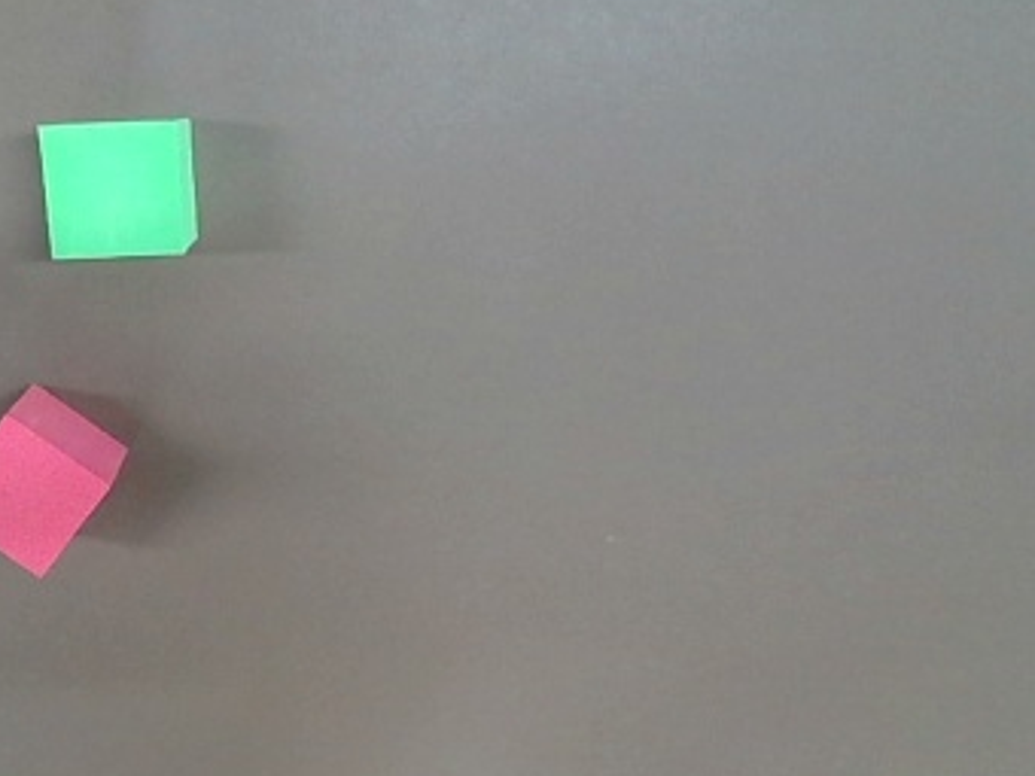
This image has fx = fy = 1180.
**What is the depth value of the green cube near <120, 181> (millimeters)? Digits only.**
527

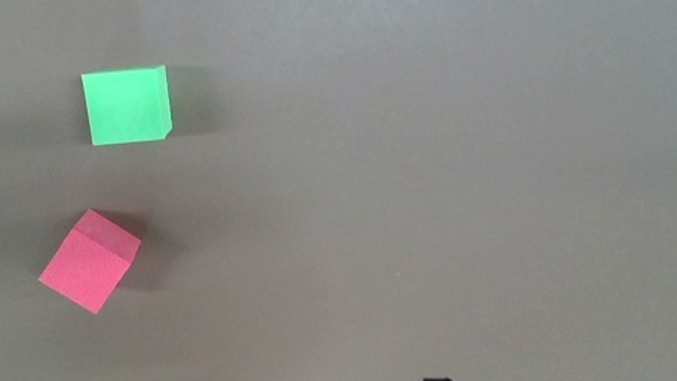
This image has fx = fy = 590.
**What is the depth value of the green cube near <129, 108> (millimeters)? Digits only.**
490

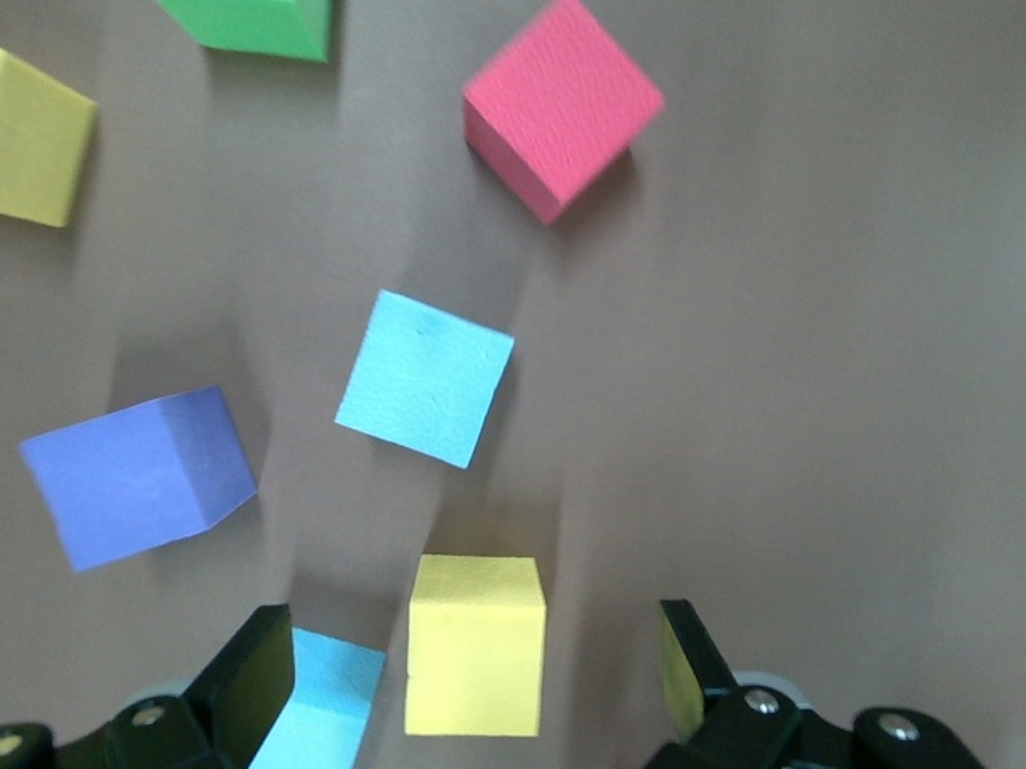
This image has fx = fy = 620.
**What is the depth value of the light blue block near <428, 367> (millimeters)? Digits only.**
259

